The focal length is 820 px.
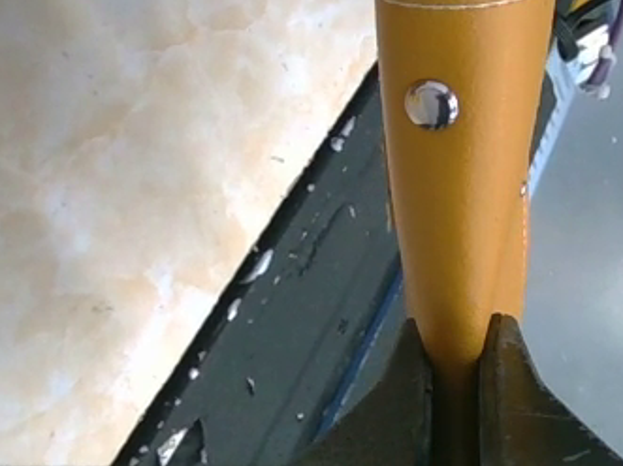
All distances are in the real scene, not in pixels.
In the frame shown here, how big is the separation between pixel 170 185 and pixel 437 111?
157 millimetres

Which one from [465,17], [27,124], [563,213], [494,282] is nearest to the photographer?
[465,17]

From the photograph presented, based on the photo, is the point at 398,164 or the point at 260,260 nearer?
the point at 398,164

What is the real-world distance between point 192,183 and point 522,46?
0.547 ft

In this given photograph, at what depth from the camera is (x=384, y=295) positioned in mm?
325

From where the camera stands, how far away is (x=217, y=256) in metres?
0.262

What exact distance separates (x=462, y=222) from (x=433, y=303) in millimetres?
14

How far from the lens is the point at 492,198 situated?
106 mm

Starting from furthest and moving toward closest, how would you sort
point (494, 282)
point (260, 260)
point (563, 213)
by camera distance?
point (563, 213)
point (260, 260)
point (494, 282)

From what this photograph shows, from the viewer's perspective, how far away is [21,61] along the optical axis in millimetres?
212

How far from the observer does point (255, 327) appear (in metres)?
0.273

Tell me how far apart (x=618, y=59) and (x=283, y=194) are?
33.2cm

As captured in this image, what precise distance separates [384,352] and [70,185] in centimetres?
14.5

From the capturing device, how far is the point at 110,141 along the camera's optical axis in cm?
23.2

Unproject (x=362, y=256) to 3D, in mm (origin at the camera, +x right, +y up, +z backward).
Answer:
(20, -9, -314)

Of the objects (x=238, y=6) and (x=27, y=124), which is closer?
(x=27, y=124)

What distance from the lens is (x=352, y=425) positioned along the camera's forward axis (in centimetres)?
9.5

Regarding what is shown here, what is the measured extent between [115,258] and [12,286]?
0.097ft

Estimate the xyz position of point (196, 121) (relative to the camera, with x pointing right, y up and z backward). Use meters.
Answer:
(-0.033, 0.034, -0.254)

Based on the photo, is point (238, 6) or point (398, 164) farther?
point (238, 6)

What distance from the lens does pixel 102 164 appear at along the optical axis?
230mm

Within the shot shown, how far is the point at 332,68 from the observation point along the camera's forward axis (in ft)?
0.988

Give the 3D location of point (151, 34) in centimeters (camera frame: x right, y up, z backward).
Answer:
(-4.4, 5.6, -24.1)
